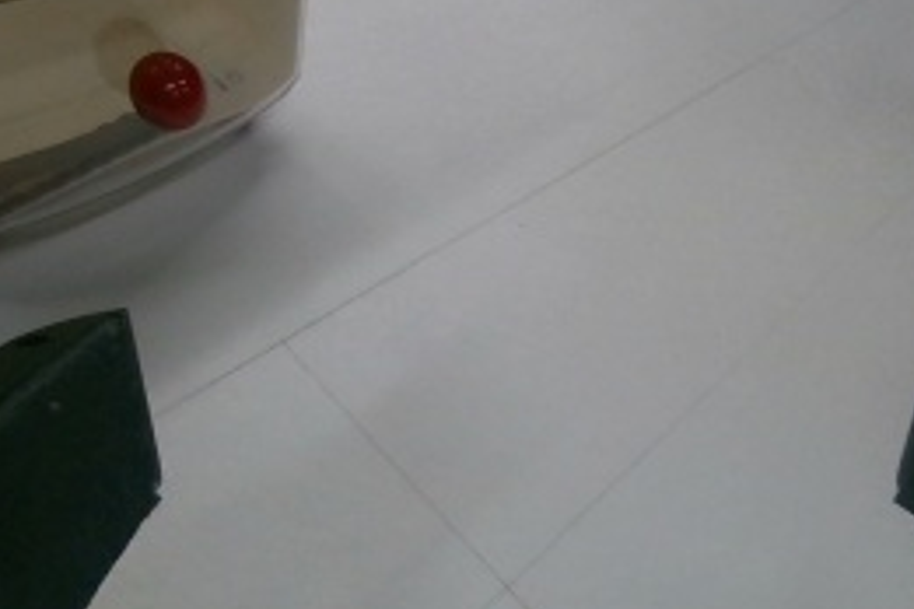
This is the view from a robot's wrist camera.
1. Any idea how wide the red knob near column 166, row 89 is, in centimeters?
About 1.6 cm.
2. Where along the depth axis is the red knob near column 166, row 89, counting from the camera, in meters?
Estimated at 0.171 m.
